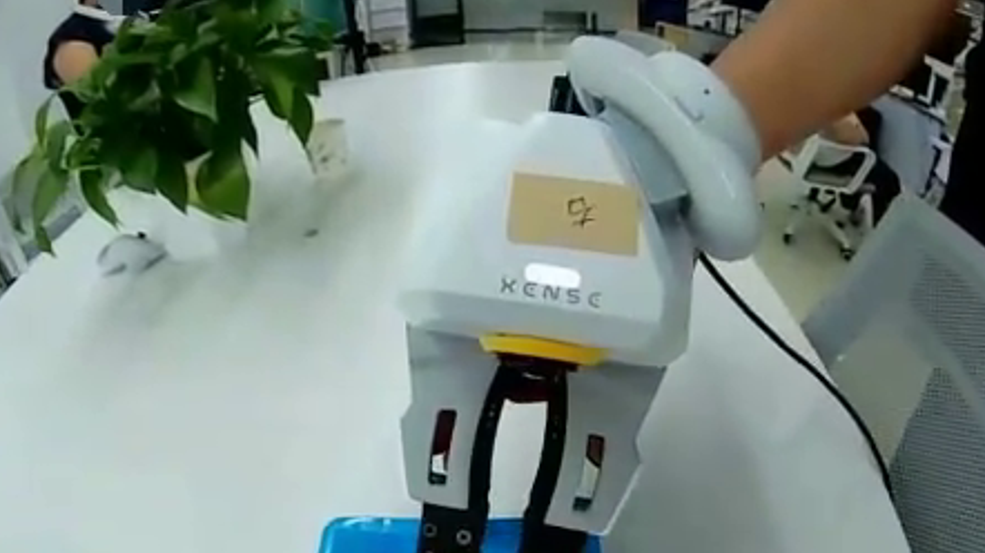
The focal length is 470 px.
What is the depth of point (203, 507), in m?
0.253
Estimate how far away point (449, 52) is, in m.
5.039
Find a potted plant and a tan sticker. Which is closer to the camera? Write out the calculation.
Potted plant: at (163, 125), depth ≈ 32.1 cm
Tan sticker: at (556, 212), depth ≈ 8.6 cm
Depths: 8.6 < 32.1
Closer: tan sticker
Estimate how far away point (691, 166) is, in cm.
8.6
